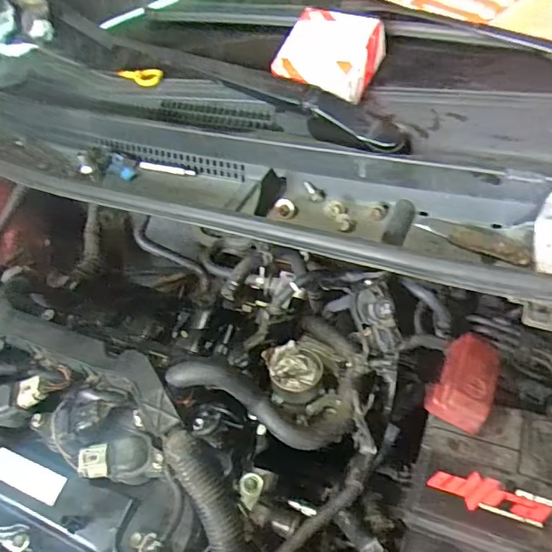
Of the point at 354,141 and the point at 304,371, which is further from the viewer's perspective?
the point at 304,371

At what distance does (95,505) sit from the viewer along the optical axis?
19.28 inches

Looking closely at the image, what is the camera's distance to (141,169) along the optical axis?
0.62 meters

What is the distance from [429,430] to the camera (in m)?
0.44

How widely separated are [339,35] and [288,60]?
0.06 metres

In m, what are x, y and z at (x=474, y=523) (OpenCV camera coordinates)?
(0.148, 0.184, 0.391)

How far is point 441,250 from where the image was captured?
0.46 m

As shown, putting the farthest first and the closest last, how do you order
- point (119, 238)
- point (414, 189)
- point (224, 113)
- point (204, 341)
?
point (119, 238)
point (204, 341)
point (224, 113)
point (414, 189)

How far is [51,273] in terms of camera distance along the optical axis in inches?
36.70

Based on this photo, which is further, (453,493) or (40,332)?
(40,332)

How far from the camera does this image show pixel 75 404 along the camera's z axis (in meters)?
0.55

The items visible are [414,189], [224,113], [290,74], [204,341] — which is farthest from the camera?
[204,341]

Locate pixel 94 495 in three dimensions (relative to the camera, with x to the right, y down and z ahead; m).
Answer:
(-0.171, 0.206, 0.492)

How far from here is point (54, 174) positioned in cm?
64.3

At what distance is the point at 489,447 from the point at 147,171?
18.27 inches

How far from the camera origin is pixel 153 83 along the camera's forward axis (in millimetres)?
677

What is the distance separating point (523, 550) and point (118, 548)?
0.34m

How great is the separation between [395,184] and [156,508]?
0.38m

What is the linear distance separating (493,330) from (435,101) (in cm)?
26.3

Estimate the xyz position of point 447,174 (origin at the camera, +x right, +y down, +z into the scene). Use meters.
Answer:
(0.152, -0.091, 0.467)

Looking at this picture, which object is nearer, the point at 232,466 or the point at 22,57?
the point at 232,466

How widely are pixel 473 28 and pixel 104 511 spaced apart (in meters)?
0.59

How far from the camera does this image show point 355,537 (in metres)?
0.57
